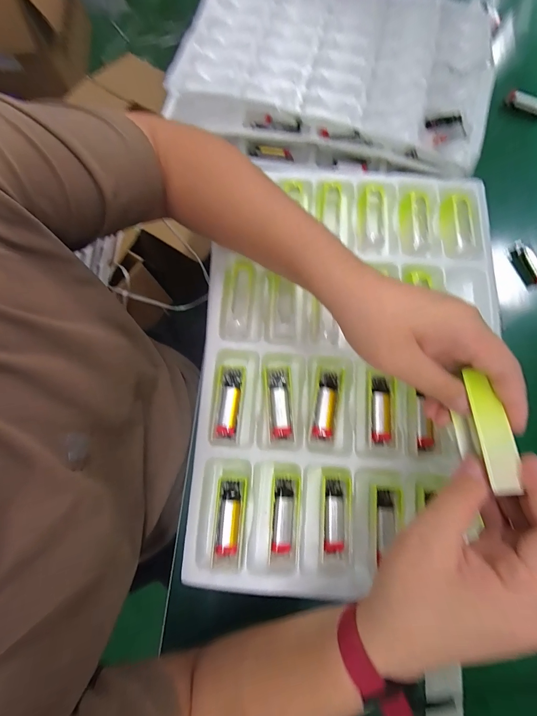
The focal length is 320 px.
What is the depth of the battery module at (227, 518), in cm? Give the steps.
Endpoints: (233, 480), (225, 557)
Physical size ≈ 7.5 cm
Size in the image = sqrt((233 - 225)^2 + (557 - 480)^2) = 77 px
Distance from the camera = focal length * physical size / size in the image = 320 * 7.5 / 77 = 31.2 cm
